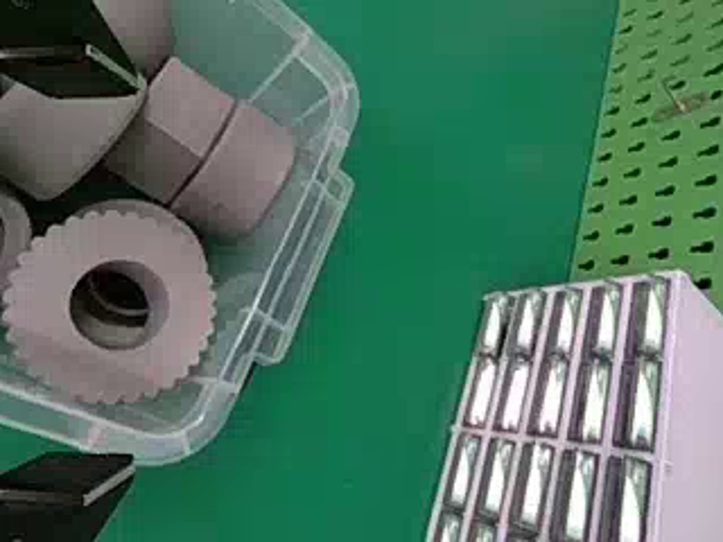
Q: Roughly how far is point (480, 165) from point (260, 475) in the actual scene, in mm? Answer in JSON.
A: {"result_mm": 445}
Q: In three-dimensional space, how far apart are point (489, 330) and point (500, 190), in mm? Answer in JSON.
A: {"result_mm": 205}
Q: Checking: how far is point (504, 434) from my camera right now, in mm? Answer in JSON.
A: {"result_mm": 476}
Q: What depth does the camera see point (480, 165) at, in mm? Answer in JSON.
A: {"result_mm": 626}
Q: I need the depth offset of point (500, 190) relative to point (489, 330), please. (in mm) Answer in JSON.
A: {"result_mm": 103}
